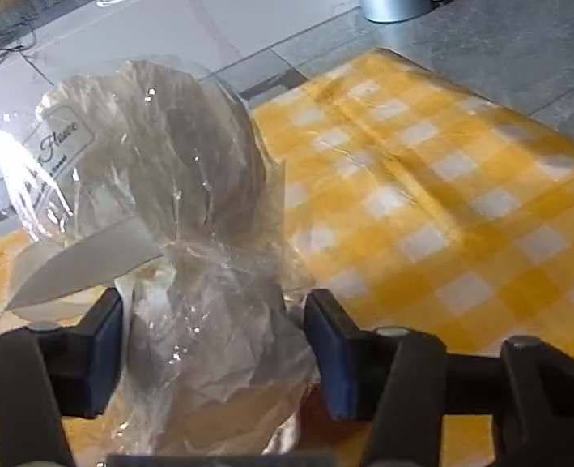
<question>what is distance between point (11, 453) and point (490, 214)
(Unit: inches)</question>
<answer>about 15.3 in</answer>
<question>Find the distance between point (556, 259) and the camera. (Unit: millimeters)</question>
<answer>about 358 mm</answer>
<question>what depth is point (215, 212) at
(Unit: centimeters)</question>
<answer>about 13.3 cm</answer>
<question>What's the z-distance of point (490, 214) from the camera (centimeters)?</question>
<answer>about 40.7 cm</answer>
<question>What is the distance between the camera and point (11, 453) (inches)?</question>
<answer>about 2.4 in</answer>
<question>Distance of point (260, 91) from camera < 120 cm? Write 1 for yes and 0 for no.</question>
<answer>0</answer>
